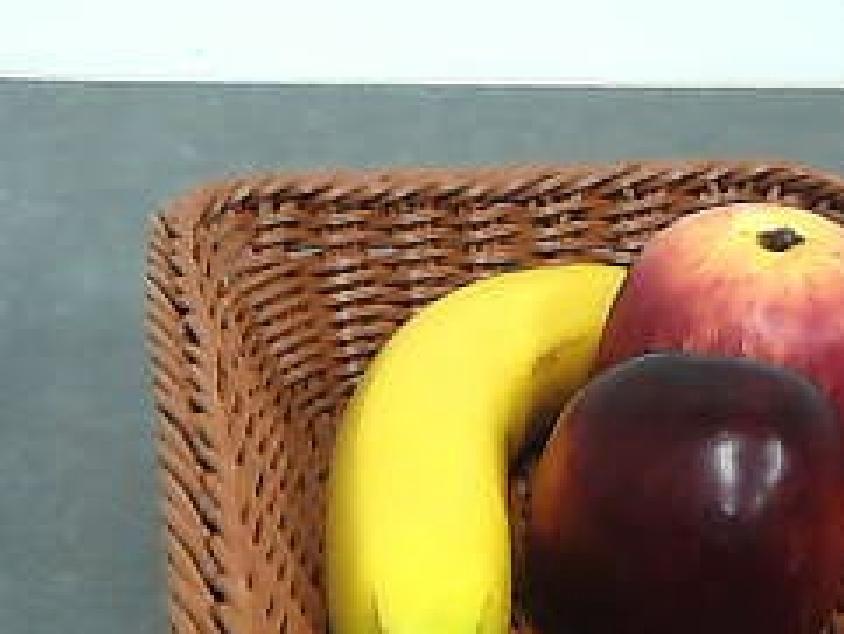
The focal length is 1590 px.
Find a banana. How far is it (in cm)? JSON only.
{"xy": [485, 362], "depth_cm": 36.0}
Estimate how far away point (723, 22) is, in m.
0.70
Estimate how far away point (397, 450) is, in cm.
32.4
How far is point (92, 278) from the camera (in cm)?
52.7
